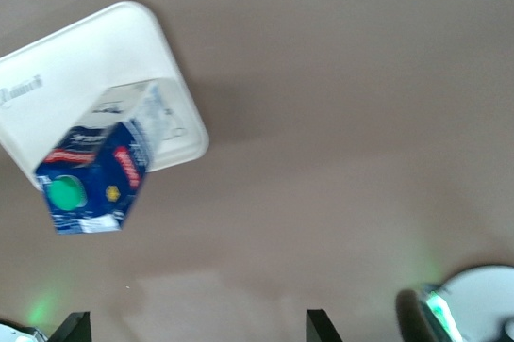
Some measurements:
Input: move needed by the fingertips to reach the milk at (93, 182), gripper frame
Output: 10.3 centimetres left, 4.2 centimetres up, 16.9 centimetres forward.
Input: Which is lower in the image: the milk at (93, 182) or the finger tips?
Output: The finger tips.
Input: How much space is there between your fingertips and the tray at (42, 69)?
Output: 43.6 centimetres.
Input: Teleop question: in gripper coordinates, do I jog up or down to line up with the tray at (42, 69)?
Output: Up.
